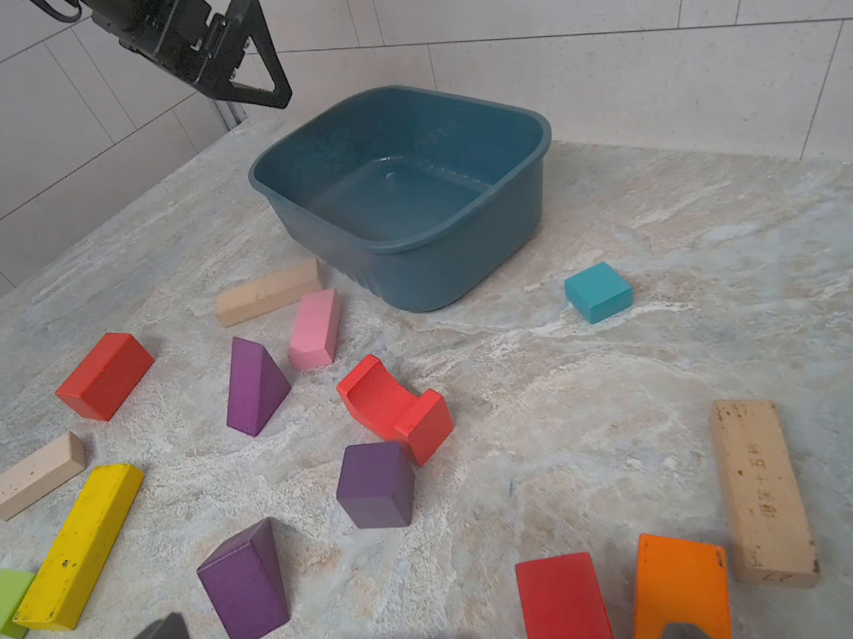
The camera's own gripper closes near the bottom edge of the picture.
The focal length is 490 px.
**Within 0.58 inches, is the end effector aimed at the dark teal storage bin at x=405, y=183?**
no

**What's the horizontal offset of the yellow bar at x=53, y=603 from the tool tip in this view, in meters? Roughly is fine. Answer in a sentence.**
The left-right offset of the yellow bar at x=53, y=603 with respect to the end effector is 0.20 meters left.

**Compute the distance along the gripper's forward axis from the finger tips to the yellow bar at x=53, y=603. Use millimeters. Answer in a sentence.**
The remaining forward travel before the fingers are even with the yellow bar at x=53, y=603 is 114 millimeters.

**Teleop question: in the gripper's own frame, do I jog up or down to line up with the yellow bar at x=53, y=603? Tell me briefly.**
The gripper should go down.

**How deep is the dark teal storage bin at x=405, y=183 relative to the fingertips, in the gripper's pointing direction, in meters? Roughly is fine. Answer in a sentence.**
The remaining forward travel before the fingers are even with the dark teal storage bin at x=405, y=183 is 0.42 meters.

